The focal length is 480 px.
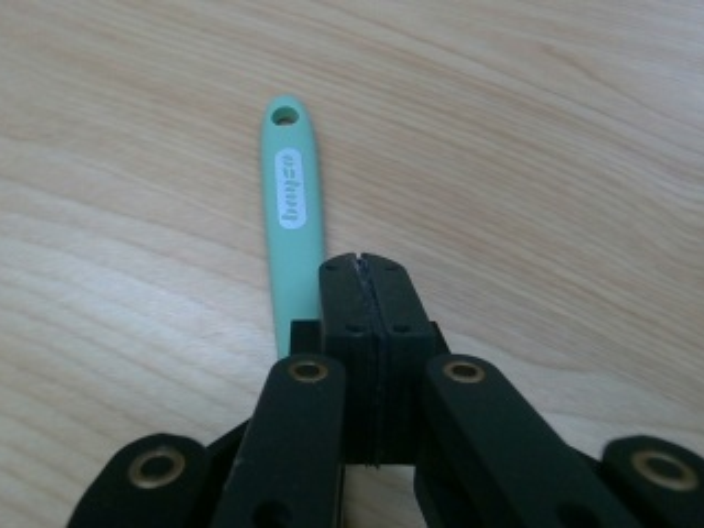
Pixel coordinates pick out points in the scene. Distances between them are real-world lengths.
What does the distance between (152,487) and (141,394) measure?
2.42 inches

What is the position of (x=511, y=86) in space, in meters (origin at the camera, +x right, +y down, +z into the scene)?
(0.048, -0.053, 0.147)

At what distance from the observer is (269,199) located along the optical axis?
0.122 meters

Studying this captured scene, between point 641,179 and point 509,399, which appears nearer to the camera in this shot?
point 509,399

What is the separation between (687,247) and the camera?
126mm

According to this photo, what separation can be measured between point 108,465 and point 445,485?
45mm

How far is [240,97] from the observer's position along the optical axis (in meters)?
0.143

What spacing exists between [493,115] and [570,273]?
0.169 feet

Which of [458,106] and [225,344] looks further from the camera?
[458,106]

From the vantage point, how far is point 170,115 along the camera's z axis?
0.459ft

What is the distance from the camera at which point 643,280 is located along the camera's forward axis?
122 mm

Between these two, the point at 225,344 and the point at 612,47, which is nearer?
the point at 225,344

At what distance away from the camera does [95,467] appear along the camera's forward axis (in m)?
0.101

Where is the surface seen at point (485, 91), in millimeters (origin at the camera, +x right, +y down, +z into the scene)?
(40, -52, 146)

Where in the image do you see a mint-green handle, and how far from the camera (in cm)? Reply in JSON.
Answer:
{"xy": [293, 207], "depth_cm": 12.1}

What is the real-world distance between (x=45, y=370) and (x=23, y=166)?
0.206 feet

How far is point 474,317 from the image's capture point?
117 millimetres

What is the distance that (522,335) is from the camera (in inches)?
4.55
